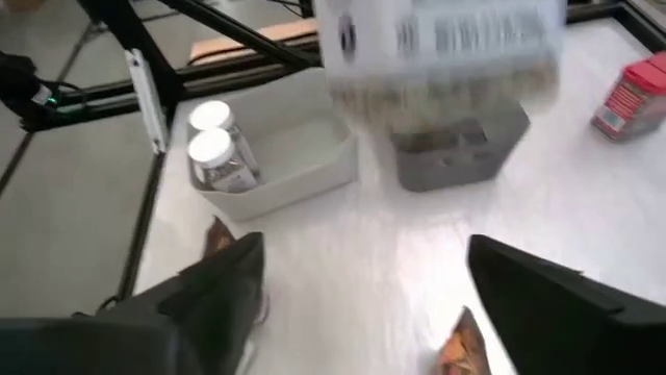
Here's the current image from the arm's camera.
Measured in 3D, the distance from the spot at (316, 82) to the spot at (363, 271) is 24.8 cm.
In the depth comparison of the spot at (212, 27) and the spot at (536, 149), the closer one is the spot at (536, 149).
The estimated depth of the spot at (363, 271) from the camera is 36.3 cm.
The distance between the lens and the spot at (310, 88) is 44.9 cm.
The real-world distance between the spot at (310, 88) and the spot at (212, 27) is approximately 17.6 cm.
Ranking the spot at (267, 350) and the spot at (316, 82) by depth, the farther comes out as the spot at (316, 82).
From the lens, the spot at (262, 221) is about 41.8 cm away.
